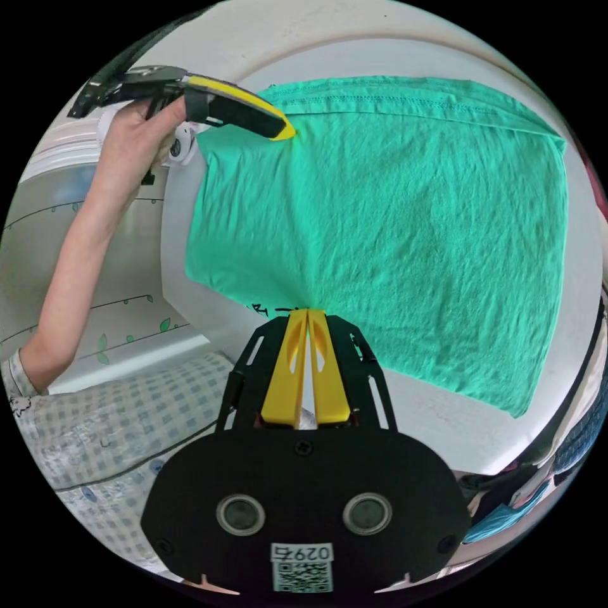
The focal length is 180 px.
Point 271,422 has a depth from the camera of 57mm.
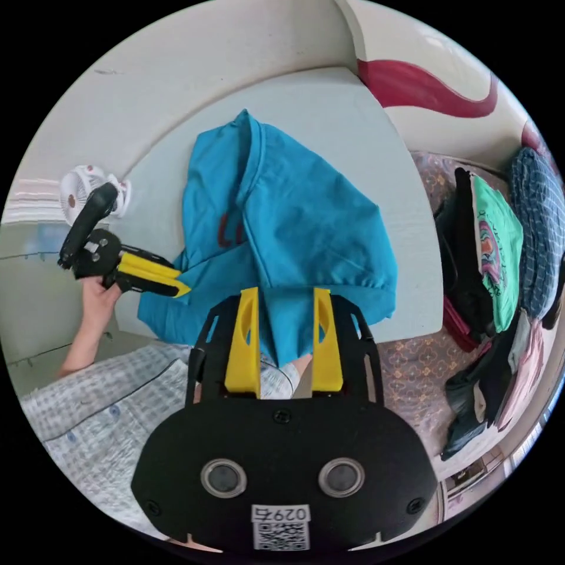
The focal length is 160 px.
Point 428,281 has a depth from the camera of 188mm.
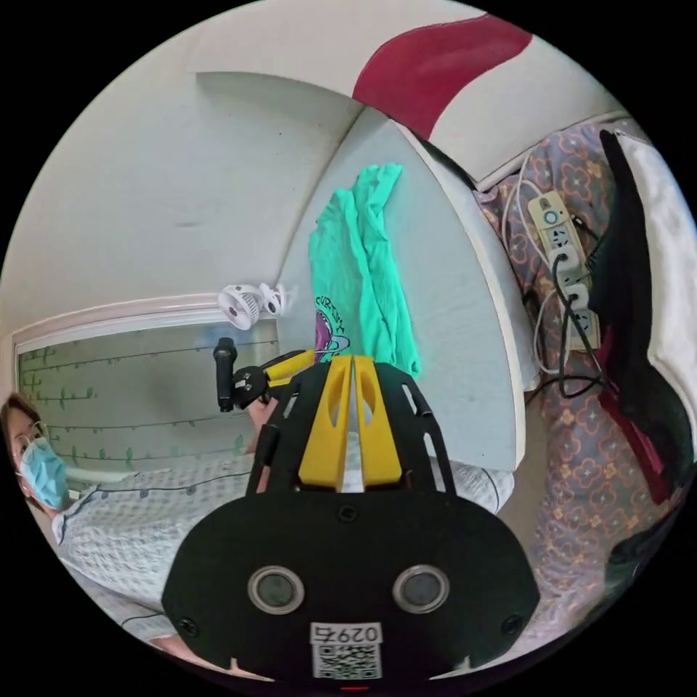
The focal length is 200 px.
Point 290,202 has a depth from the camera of 500mm.
